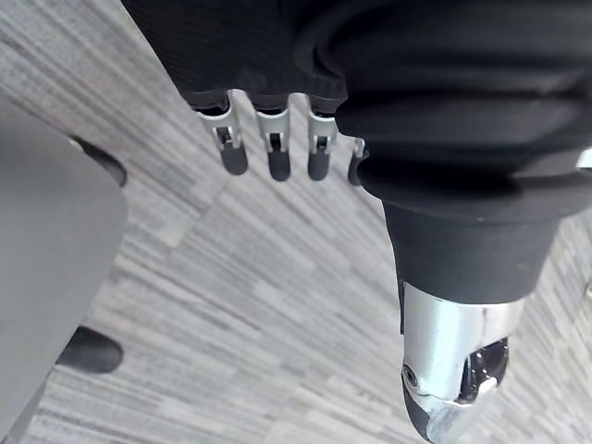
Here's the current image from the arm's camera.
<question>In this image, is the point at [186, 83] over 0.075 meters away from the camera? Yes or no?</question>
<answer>yes</answer>
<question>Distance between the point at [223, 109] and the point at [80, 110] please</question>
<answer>0.428 meters</answer>
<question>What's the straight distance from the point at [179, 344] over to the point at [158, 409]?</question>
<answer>0.136 meters</answer>
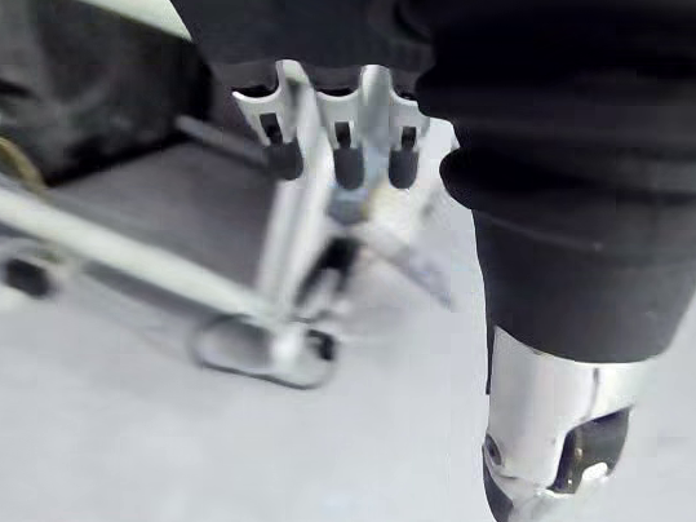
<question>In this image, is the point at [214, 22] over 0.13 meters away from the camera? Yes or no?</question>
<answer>no</answer>
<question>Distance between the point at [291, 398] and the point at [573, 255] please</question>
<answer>0.590 meters</answer>
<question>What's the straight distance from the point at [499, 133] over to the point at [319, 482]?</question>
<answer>0.558 meters</answer>
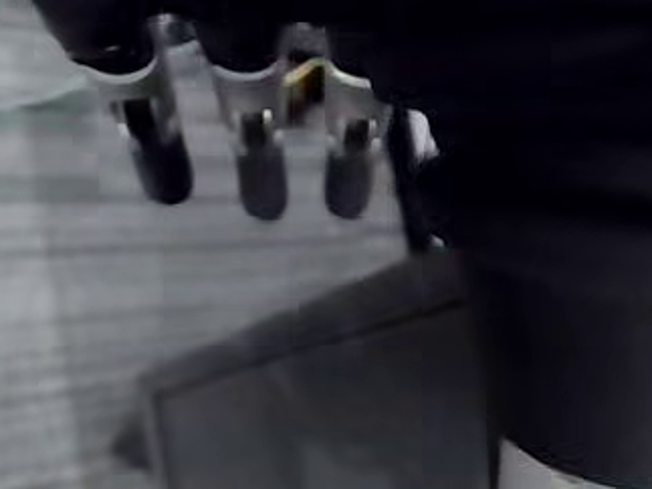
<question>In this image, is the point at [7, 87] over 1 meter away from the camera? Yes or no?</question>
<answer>no</answer>
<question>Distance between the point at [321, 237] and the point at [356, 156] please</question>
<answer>0.575 meters</answer>
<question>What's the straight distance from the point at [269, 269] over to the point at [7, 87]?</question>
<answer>0.314 meters</answer>
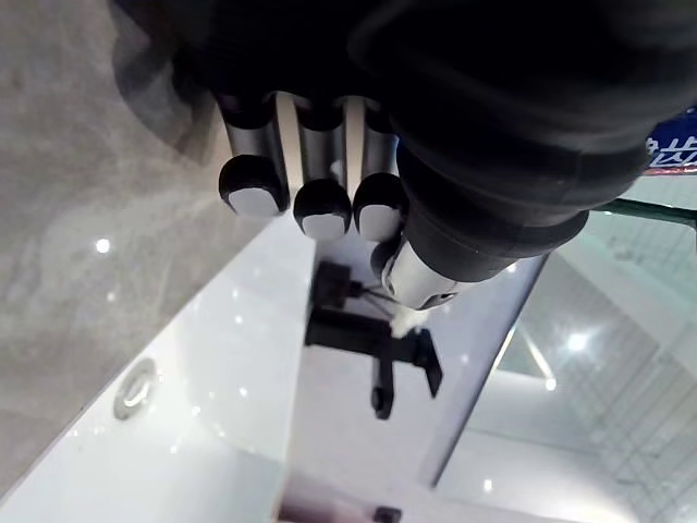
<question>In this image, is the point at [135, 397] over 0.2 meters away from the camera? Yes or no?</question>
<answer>yes</answer>
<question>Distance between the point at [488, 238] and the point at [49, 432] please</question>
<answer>0.131 meters</answer>
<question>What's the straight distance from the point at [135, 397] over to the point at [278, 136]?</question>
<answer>0.302 meters</answer>
